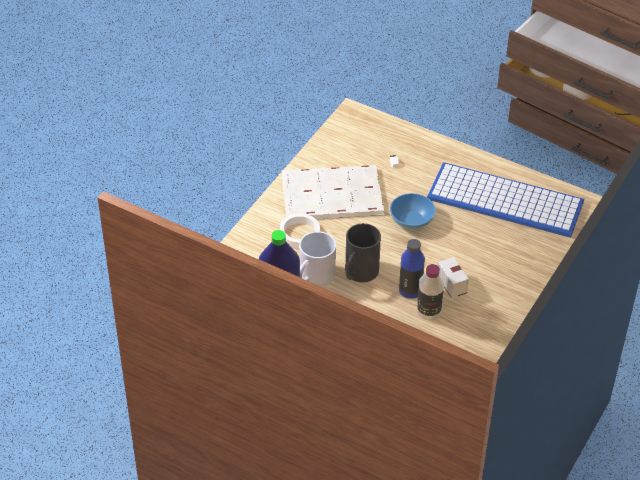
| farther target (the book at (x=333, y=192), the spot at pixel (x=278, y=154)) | The spot at pixel (x=278, y=154) |
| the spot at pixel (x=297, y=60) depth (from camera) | 5.09 m |
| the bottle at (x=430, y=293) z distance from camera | 3.25 m |
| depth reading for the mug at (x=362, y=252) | 3.32 m |
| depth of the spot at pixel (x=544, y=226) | 3.50 m |
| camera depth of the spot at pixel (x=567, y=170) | 4.72 m |
